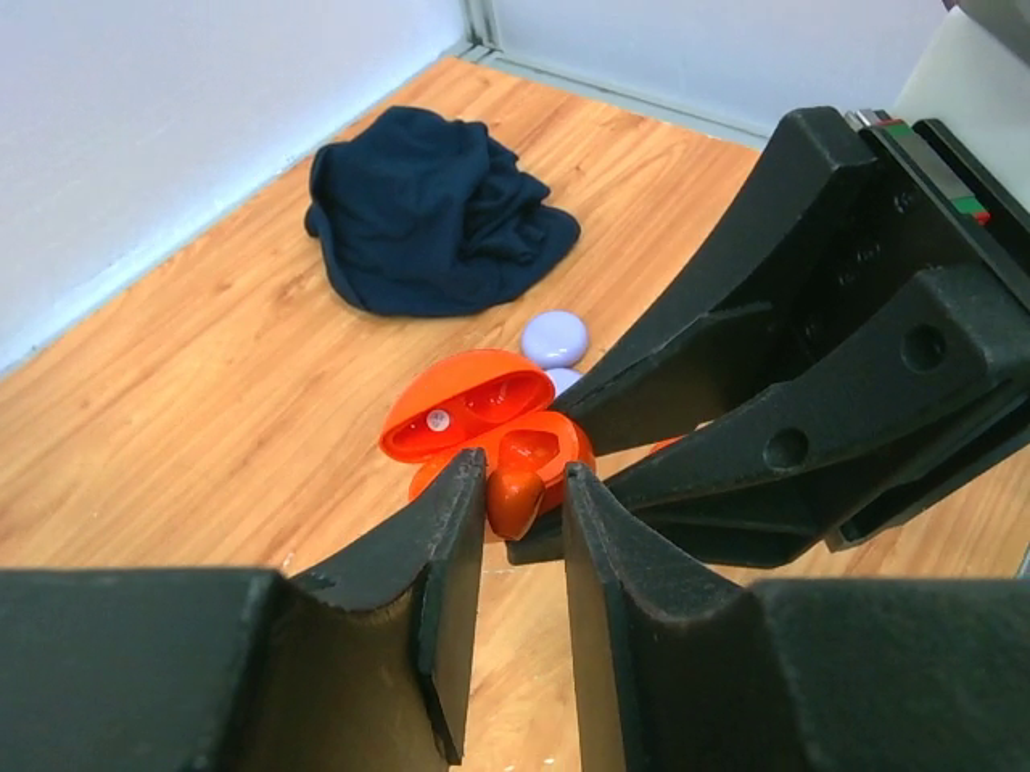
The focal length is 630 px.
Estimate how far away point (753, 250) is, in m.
0.14
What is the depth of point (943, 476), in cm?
13.6
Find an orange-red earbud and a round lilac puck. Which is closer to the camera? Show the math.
Orange-red earbud: at (515, 502), depth ≈ 14.9 cm
Round lilac puck: at (557, 338), depth ≈ 45.7 cm
Comparison: 14.9 < 45.7
Answer: orange-red earbud
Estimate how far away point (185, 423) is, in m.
0.49
